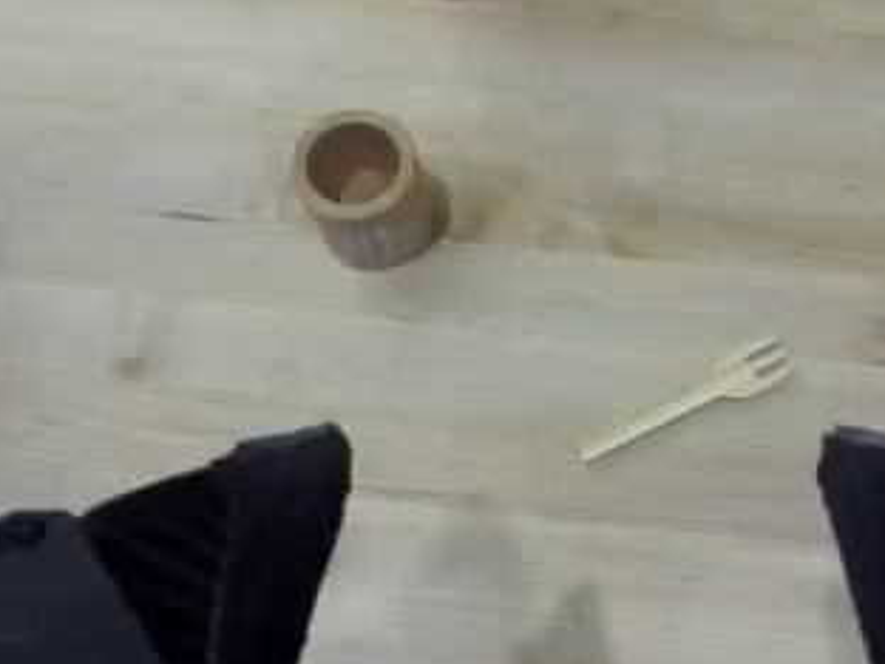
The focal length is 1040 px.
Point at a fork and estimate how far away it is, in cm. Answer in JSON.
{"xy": [753, 367], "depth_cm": 50.2}
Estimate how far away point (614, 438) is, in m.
0.49
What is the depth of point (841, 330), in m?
0.51
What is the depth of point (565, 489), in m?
0.49
